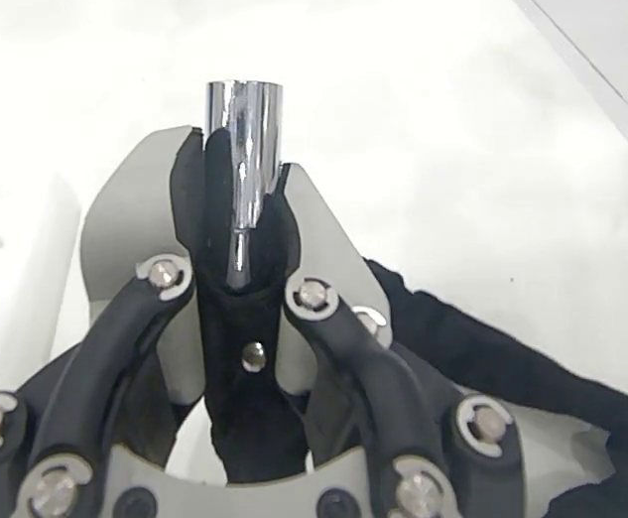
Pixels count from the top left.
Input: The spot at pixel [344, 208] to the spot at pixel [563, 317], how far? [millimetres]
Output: Around 129 millimetres, point to point.
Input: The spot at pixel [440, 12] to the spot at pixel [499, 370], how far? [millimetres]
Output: Around 324 millimetres, point to point.
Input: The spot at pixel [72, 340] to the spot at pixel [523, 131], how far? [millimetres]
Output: Around 321 millimetres, point to point.
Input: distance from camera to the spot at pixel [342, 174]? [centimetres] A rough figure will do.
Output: Looks like 32 centimetres.
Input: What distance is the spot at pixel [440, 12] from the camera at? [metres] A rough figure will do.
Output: 0.42 metres, roughly.
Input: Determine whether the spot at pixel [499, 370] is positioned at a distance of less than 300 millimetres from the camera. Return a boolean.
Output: true
